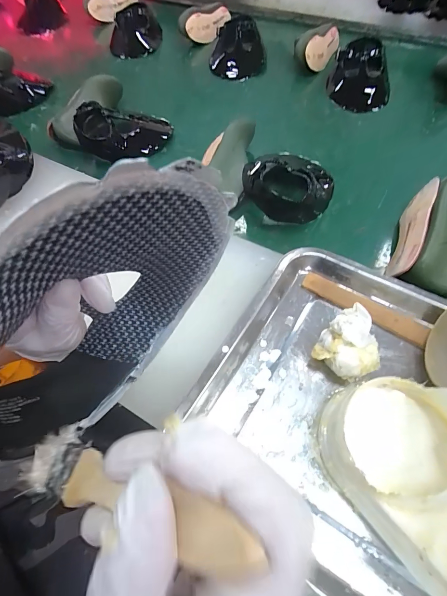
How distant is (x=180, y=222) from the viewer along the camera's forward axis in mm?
154

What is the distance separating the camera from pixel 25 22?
1.101 metres

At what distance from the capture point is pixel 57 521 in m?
0.283

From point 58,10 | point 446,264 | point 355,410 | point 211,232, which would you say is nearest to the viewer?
point 211,232

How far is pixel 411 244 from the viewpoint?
40.0cm

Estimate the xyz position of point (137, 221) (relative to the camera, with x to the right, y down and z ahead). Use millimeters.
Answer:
(-38, -34, 137)

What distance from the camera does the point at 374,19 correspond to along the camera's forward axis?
0.765 metres

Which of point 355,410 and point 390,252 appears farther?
point 390,252

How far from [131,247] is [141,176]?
5.4cm

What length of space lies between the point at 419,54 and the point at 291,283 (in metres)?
0.861

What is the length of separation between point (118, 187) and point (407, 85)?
1.116 meters

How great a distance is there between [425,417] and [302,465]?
10.6cm

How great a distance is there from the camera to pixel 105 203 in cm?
11.4

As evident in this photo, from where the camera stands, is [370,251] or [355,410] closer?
[355,410]

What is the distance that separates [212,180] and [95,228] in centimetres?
5.3

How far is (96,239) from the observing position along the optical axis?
0.135m

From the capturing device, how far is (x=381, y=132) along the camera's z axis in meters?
0.572

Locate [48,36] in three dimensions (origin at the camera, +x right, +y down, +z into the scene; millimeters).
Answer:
(-568, -850, 1006)

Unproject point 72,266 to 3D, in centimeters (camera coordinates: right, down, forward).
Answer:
(-7.1, -1.5, 14.6)

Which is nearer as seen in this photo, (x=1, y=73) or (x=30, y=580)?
(x=30, y=580)

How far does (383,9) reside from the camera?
753 mm

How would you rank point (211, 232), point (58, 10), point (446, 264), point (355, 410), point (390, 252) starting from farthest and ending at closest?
1. point (58, 10)
2. point (390, 252)
3. point (446, 264)
4. point (355, 410)
5. point (211, 232)

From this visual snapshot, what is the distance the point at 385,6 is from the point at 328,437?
1.014 metres
